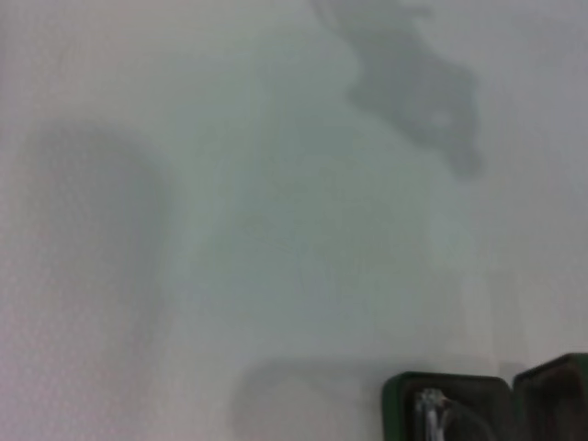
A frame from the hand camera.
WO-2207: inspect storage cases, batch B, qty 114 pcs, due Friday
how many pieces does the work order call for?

114 pcs

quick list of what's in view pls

open dark green case, shiny item inside, pale surface, shadows

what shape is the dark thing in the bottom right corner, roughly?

boxy, with rounded corners

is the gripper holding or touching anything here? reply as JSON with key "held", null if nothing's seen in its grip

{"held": null}

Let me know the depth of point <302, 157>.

29.5 centimeters

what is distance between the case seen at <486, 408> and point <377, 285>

7.5 centimeters

